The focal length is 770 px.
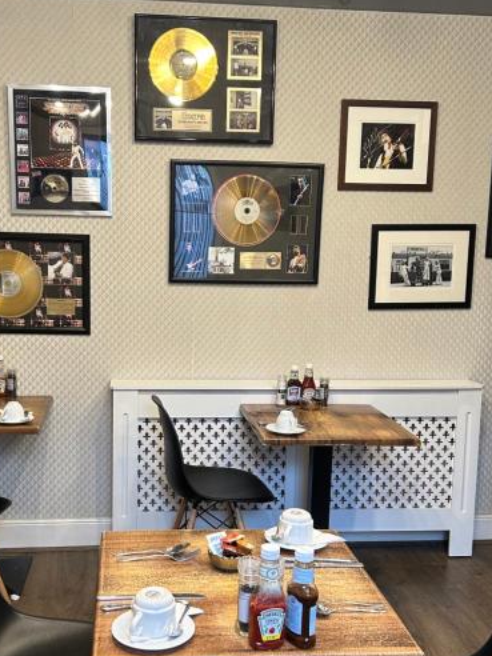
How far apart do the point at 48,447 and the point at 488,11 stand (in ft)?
10.1

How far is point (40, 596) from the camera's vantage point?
329 cm

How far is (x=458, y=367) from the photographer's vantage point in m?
4.12

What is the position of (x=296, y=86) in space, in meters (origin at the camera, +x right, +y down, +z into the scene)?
(0.24, -1.18, 3.85)

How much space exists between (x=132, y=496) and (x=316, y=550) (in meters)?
1.88

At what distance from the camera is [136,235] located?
3.79m

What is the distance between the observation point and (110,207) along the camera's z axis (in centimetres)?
374

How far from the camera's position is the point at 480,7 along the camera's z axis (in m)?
3.96

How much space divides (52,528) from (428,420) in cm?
200

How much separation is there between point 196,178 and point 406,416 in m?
1.59

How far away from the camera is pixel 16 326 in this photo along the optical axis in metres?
3.73

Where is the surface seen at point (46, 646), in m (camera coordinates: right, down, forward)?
(-0.52, 0.83, 1.93)

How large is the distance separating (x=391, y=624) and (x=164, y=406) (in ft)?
7.23

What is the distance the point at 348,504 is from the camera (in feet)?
12.9

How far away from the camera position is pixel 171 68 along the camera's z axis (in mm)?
3707

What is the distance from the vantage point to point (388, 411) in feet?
12.8

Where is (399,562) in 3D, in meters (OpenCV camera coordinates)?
(0.77, 1.18, 3.86)

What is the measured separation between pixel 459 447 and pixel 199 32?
7.93 feet
